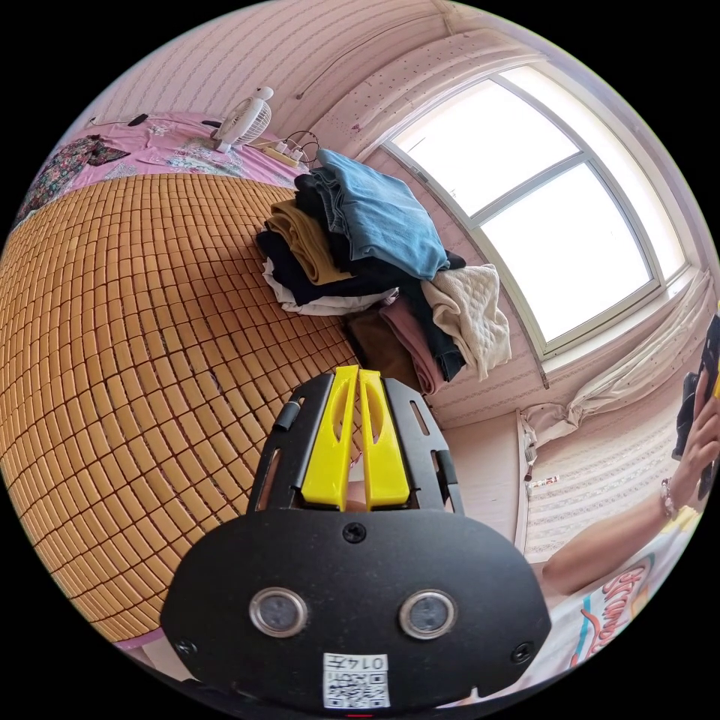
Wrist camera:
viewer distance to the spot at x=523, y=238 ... 93.7 cm
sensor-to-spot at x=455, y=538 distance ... 4.3 cm
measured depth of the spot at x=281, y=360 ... 36.9 cm
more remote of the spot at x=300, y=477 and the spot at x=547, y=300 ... the spot at x=547, y=300
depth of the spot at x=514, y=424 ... 123.5 cm
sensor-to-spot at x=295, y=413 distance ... 8.7 cm
